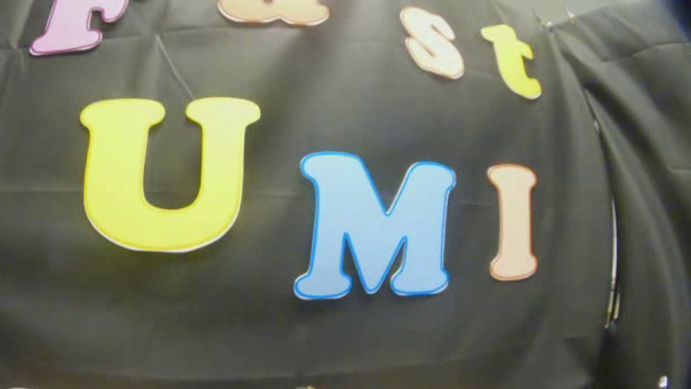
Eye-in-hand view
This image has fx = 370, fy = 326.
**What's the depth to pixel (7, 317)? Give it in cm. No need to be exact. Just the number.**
45

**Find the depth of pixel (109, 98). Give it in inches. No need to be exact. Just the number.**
24

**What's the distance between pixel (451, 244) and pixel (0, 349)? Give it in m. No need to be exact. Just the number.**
1.02

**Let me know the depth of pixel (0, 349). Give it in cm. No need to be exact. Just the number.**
43

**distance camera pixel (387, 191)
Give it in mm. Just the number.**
770

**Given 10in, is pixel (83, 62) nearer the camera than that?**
No.

